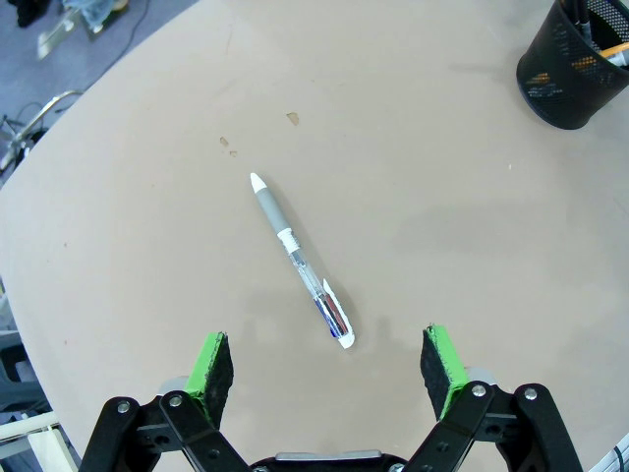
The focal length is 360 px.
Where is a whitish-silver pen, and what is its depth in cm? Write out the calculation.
Position in the image: (300, 266)
Opposite edges: (254, 173), (350, 345)
Apparent span = √((350 - 254)² + (345 - 173)²) = 197 px
Physical span ≈ 13.8 cm
Depth = focal length × physical span / apparent span = 360 × 13.8 / 197 = 25.2 cm
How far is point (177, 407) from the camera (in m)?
0.092
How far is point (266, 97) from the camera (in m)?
0.267
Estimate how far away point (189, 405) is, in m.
0.092
